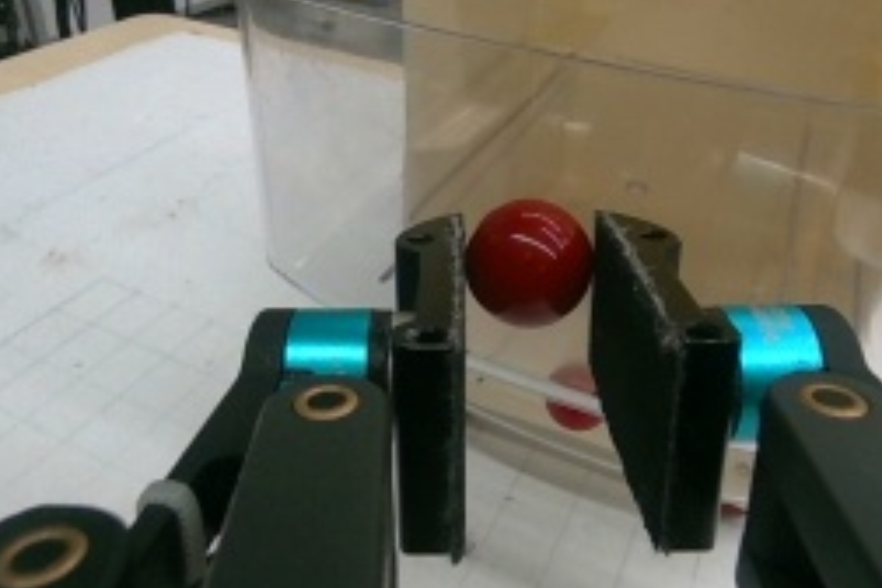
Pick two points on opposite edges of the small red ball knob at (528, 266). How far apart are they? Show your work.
Real size ≈ 1.7 cm
Edge pixels: (528, 201), (528, 323)
Apparent size = 323 - 201 = 122 px
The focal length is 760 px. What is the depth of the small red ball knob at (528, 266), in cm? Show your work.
Distance = focal length * real size / apparent size = 760 * 1.7 / 122 = 10.6 cm
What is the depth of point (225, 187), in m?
0.39
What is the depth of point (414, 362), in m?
0.07
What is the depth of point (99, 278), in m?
0.32
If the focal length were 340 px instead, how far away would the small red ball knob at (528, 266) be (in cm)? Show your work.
Distance = focal length * real size / apparent size = 340 * 1.7 / 122 = 4.7 cm
